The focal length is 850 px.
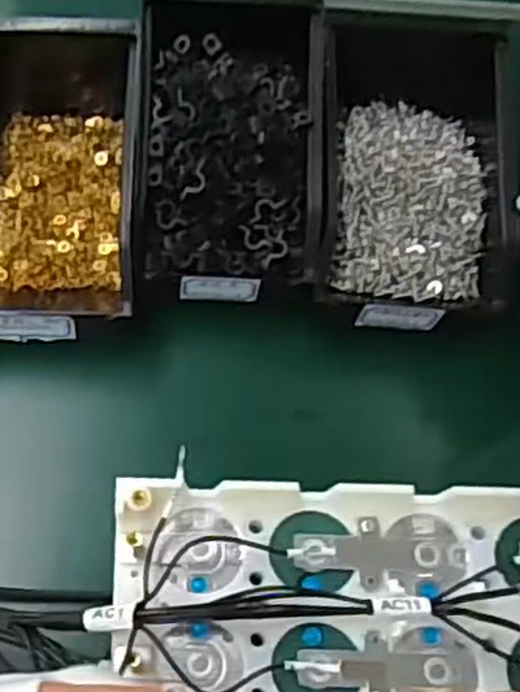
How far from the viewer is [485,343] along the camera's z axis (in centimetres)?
52.2

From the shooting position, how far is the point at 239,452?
1.662ft

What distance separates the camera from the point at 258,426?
1.663 ft

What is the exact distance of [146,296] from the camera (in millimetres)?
500

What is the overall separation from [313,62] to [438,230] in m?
0.120

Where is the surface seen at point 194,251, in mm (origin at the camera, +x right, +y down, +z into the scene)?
(-38, -51, 484)

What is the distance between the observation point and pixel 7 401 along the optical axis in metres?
0.493

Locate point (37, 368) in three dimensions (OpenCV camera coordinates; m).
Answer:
(-0.133, 0.013, 0.497)

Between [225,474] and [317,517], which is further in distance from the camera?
[225,474]

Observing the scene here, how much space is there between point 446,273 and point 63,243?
8.70 inches

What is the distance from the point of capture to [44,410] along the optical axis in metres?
0.498

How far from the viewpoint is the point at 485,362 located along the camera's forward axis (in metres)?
0.524

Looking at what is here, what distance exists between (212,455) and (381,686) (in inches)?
8.92

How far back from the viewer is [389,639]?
30.6 centimetres

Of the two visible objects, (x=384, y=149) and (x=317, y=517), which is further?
(x=384, y=149)

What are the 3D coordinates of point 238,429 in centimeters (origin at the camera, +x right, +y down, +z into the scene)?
(-1.3, 5.0, 50.7)

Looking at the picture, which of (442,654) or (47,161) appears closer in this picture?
(442,654)

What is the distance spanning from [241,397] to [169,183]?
0.127m

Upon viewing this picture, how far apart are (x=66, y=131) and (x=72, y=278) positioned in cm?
10.6

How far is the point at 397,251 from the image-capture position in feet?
1.656

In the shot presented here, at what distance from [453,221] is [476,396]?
0.330 ft
